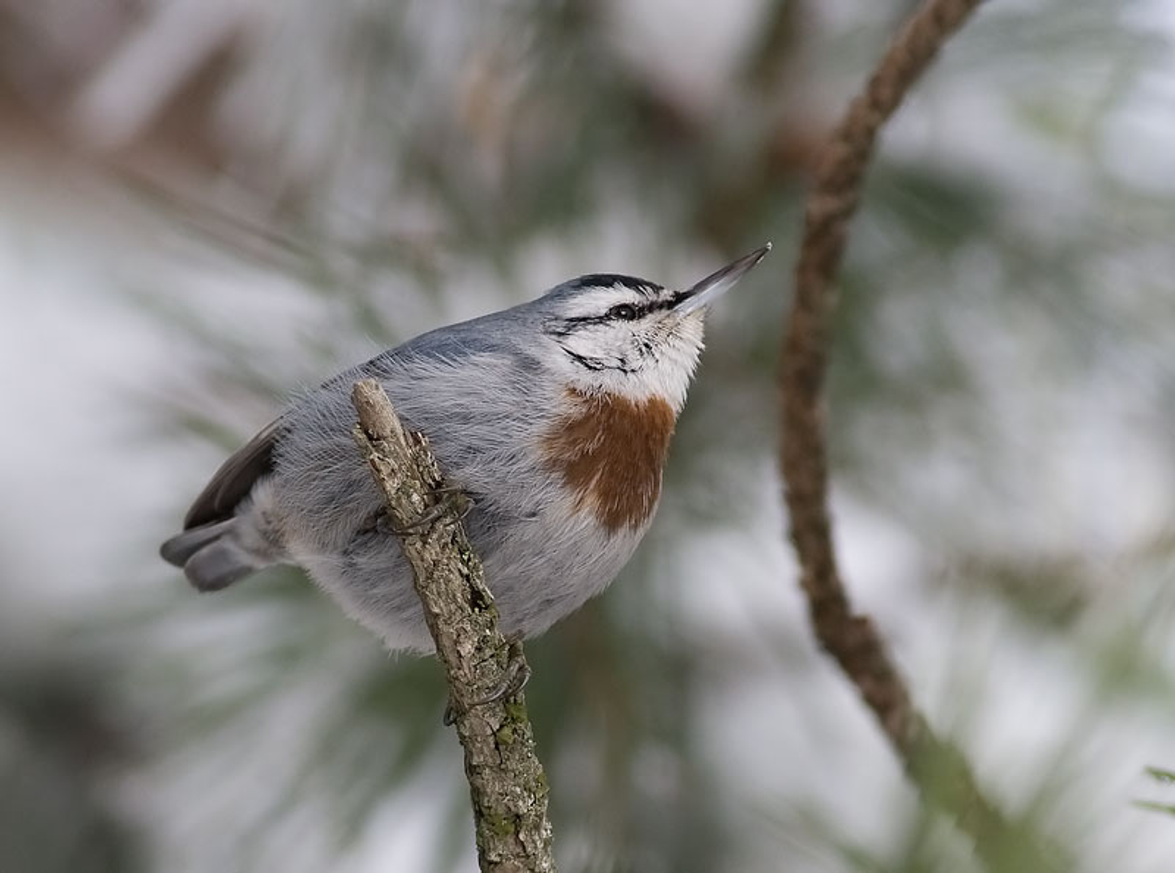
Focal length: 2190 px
**Question:** how far away is the point at (204, 713) from the bird at (495, 441)
Roughly is fine. Answer in a sentence.
**Answer:** distance from the bird at (495, 441) to the point at (204, 713) is roughly 8 centimetres

**Question:** how far away is the point at (1121, 243) from the point at (680, 18)
Roughly is fine. Answer in a sentence.
**Answer:** distance from the point at (680, 18) to the point at (1121, 243) is roughly 10 centimetres

**Question:** What distance is the bird from the camera at? Roughly is fine. Answer in a sentence.
**Answer:** From the viewpoint of this photo, the bird is 34 centimetres away.

**Question:** From the viewpoint of this shot, is the point at (1121, 243) under 60 centimetres away? (yes/no)
**Answer:** Yes

**Question:** What's the camera's distance to the point at (680, 18)? Roughly is fine. Answer in a sentence.
**Answer:** The point at (680, 18) lies at roughly 44 centimetres from the camera.

**Question:** Distance of the point at (923, 293) from the lens? Roughly is fine. Answer in a sentence.
**Answer:** The range from the camera to the point at (923, 293) is 42 centimetres.

